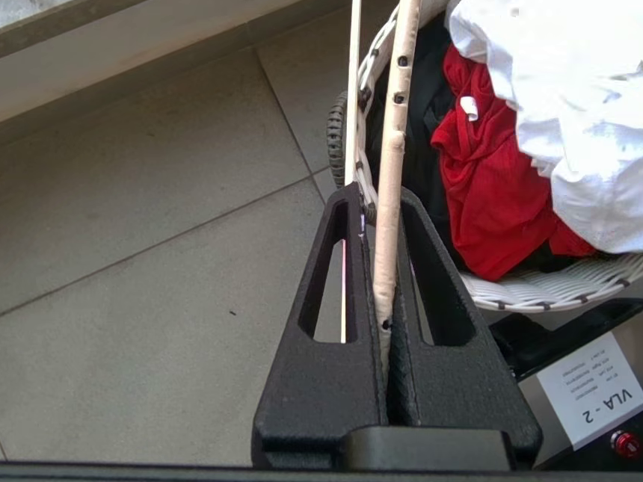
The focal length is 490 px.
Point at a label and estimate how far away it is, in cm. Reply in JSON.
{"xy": [596, 393], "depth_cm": 53.6}
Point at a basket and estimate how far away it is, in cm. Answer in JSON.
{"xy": [559, 288], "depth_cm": 49.0}
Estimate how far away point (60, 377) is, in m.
0.73
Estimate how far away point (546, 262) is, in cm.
52.6
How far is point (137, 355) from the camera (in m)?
0.74
